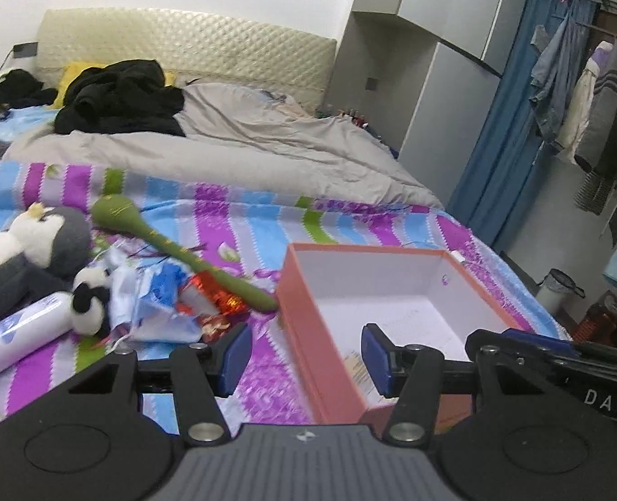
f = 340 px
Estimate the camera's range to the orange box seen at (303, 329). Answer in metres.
0.456 m
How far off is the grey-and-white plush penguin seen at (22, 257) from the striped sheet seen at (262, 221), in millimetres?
522 mm
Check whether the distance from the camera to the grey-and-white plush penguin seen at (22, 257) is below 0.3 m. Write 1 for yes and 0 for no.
0
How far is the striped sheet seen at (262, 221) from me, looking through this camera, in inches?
30.7 in
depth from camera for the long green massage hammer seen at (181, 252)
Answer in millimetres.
589 mm
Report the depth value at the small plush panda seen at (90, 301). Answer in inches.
14.9 in
